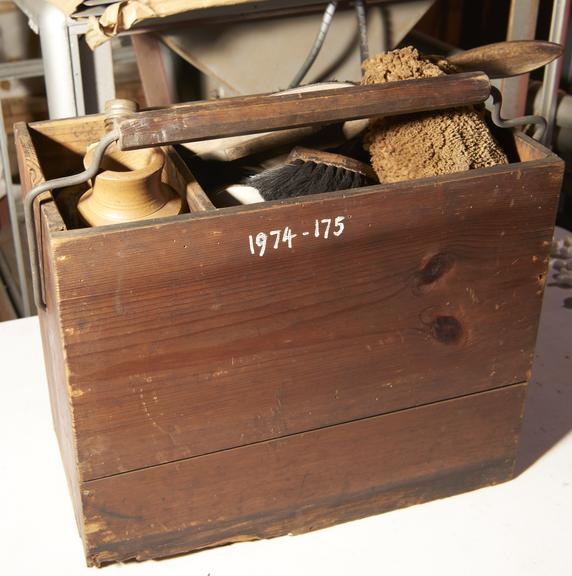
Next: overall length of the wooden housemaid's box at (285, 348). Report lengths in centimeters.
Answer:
Around 36.8 cm
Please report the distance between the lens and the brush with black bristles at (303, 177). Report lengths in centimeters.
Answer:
Around 104.8 cm
